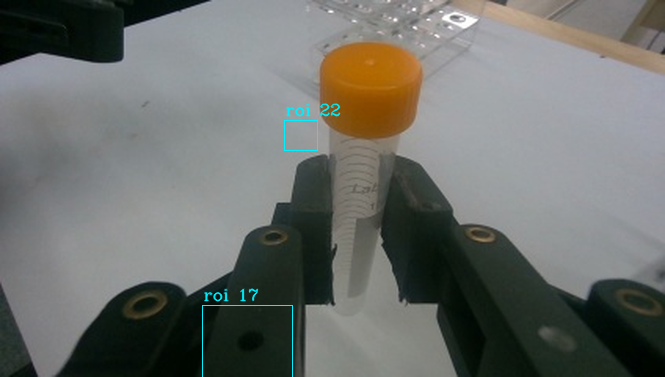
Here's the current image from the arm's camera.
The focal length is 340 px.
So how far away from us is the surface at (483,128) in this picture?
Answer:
27.2 centimeters
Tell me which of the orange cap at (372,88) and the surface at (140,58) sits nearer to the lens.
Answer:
the orange cap at (372,88)
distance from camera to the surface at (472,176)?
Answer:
23.8 centimeters
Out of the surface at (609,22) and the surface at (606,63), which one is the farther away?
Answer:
the surface at (609,22)
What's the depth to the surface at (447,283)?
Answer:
7.7 centimeters
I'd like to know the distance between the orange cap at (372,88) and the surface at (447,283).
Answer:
4.7 centimeters
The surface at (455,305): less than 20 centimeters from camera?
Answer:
yes
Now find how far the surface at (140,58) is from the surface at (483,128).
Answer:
33.1 centimeters
